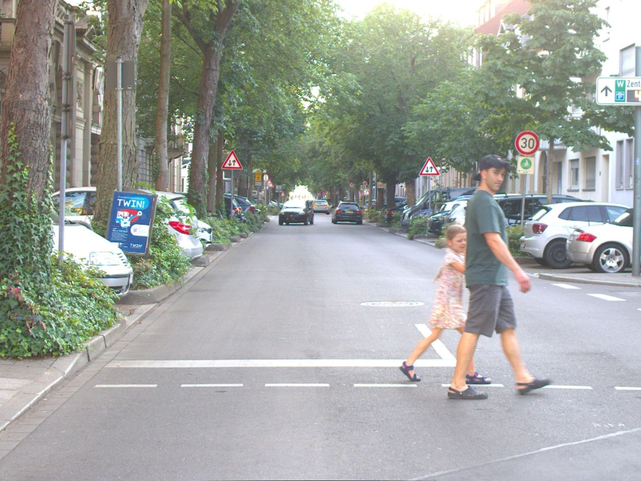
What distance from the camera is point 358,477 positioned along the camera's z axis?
7.44 metres

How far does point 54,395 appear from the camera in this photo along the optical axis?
10414 millimetres

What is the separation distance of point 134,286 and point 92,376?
17.1 ft

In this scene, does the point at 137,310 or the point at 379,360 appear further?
the point at 137,310

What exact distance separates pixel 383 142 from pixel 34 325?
64707 mm

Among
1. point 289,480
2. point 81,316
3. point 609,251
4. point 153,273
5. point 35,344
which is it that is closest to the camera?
point 289,480

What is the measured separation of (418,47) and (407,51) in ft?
5.60

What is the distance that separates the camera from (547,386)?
427 inches

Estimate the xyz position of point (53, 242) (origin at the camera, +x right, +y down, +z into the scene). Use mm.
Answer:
(-2556, 19, 13098)

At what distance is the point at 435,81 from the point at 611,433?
58551 mm

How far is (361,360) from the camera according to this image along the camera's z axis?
1238cm

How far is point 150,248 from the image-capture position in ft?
64.4

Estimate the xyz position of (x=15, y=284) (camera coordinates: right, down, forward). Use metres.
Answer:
(-2.80, 0.40, 12.57)

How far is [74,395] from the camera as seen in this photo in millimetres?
10433

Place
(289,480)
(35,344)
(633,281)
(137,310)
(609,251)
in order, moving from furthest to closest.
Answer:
(609,251), (633,281), (137,310), (35,344), (289,480)

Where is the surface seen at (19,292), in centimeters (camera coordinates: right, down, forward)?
(-260, 44, 1184)

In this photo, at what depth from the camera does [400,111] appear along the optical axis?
66.6m

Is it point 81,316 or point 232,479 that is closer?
point 232,479

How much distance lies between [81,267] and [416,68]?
5488 centimetres

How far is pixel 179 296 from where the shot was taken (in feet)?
65.2

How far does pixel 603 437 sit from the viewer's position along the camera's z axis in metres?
8.74

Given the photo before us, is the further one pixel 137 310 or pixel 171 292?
pixel 171 292

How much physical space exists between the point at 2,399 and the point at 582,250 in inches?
748
